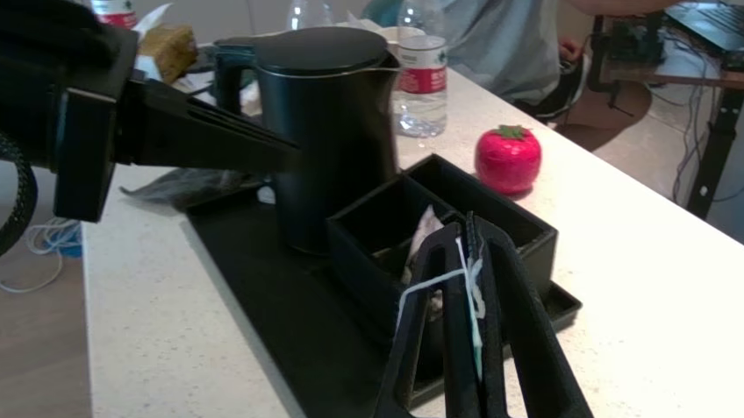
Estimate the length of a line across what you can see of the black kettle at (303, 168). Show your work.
Actual size ~ 20.7 cm
Edge pixels: (302, 250), (306, 30)
Size in pixels = sqrt((306 - 302)**2 + (250 - 30)**2) = 220 px
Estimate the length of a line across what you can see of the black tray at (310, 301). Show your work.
Actual size ~ 8.8 cm
Edge pixels: (257, 333), (342, 282)
Size in pixels = sqrt((342 - 257)**2 + (333 - 282)**2) = 99 px
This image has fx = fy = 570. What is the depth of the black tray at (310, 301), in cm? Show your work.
Distance from the camera = focal length * actual size / size in pixels = 570 * 8.8 / 99 = 50.7 cm
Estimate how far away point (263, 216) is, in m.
0.617
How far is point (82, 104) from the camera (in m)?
0.225
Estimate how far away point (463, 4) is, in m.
1.164
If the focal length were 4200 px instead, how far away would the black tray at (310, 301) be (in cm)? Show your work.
Distance from the camera = focal length * actual size / size in pixels = 4200 * 8.8 / 99 = 373.3 cm
